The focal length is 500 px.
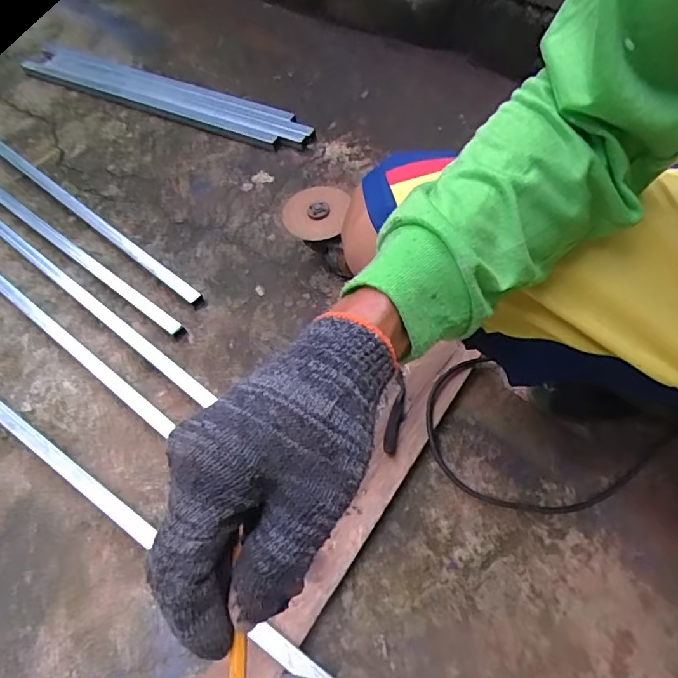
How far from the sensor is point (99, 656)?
50.3 centimetres

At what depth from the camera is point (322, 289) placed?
2.357 feet

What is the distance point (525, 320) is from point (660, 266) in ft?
0.32

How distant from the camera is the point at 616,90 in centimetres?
26.3

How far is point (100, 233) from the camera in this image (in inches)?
30.63

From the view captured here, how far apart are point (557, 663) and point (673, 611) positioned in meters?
0.13

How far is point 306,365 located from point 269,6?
112.7 centimetres

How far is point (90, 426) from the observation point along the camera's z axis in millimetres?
632

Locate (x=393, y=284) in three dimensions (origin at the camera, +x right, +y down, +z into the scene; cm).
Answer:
(2.7, -2.6, 24.5)

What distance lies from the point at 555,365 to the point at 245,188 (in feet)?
1.92

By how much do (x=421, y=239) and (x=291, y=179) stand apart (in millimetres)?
626

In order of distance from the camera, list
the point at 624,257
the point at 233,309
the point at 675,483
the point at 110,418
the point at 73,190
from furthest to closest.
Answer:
1. the point at 73,190
2. the point at 233,309
3. the point at 110,418
4. the point at 675,483
5. the point at 624,257

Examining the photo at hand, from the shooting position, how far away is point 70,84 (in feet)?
3.17

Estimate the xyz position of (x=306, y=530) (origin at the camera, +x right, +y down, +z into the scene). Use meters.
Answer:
(-0.013, 0.077, 0.203)

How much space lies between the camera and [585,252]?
1.135 ft

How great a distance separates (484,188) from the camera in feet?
0.91

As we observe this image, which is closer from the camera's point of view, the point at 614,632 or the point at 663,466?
the point at 614,632

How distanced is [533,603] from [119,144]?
93.2 centimetres

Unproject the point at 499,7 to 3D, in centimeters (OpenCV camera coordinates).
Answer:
(26.0, -53.6, 81.5)

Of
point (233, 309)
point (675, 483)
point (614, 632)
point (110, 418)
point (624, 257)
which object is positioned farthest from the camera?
point (233, 309)

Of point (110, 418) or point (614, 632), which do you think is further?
point (110, 418)

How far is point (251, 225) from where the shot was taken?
0.78 m
